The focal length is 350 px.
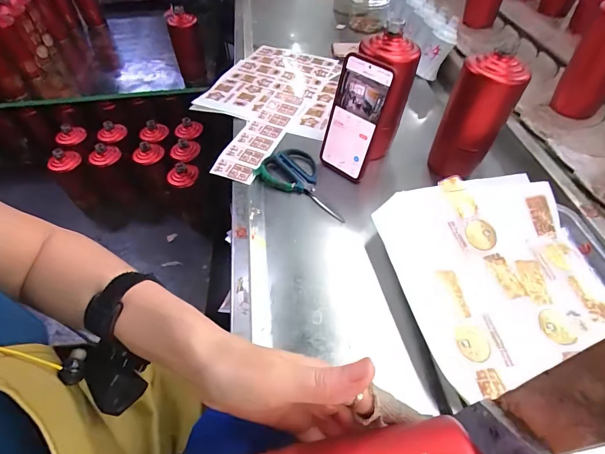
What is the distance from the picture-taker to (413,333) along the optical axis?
1.228 feet

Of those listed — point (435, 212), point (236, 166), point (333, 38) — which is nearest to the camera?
point (435, 212)

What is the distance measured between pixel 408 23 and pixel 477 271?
2.398 ft

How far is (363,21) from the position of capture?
1007mm

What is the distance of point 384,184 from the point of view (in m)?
0.603

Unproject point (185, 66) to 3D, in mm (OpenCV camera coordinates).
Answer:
(-356, -489, 1061)

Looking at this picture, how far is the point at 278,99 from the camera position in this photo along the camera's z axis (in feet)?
2.258

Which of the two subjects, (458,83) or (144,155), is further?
(144,155)

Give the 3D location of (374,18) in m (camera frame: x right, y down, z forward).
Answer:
(0.202, -0.583, 0.973)

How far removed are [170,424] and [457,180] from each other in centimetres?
47.5

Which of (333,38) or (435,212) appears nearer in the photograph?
(435,212)

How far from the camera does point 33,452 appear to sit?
190 millimetres

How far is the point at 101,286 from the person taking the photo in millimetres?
288

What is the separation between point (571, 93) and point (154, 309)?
74.9cm

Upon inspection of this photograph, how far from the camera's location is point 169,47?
50.35 inches

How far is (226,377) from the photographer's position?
0.693 feet

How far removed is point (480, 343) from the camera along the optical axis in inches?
14.82

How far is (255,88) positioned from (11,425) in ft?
2.162

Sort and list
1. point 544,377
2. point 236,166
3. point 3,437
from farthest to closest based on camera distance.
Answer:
point 236,166 → point 544,377 → point 3,437

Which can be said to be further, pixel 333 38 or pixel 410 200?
pixel 333 38

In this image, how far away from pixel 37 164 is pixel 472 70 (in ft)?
4.523

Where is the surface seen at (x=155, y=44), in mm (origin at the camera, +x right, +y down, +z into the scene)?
(-554, -687, 1310)

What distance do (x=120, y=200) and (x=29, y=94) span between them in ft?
1.462
